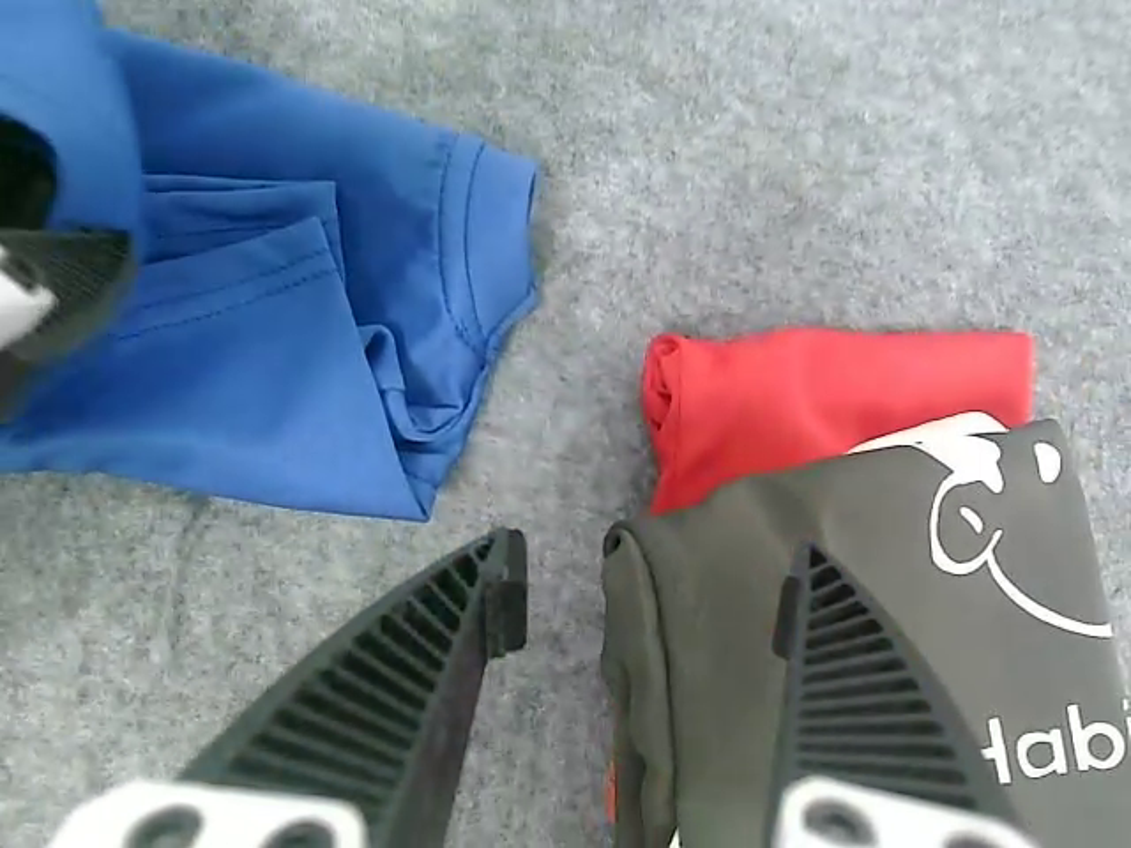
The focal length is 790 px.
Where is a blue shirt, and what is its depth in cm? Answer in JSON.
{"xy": [265, 336], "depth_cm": 21.3}
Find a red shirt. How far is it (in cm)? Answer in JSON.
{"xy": [831, 400], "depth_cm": 25.8}
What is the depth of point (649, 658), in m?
0.178
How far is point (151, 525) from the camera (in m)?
0.227
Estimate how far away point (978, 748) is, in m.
0.084
